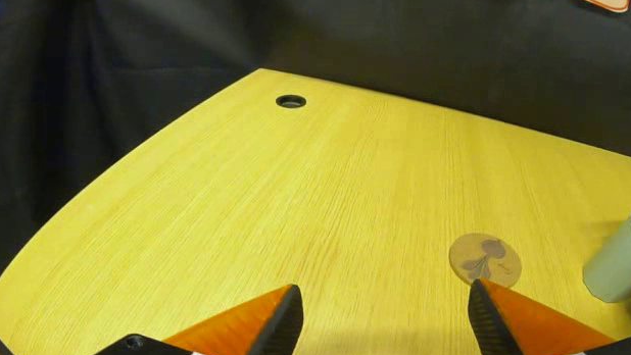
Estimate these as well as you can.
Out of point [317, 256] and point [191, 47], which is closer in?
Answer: point [317, 256]
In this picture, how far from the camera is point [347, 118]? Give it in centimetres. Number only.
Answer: 53
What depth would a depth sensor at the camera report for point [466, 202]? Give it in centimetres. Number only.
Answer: 38
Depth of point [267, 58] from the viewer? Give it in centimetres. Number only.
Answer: 64
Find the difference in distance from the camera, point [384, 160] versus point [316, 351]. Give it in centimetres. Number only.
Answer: 22
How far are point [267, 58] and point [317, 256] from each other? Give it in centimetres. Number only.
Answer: 51
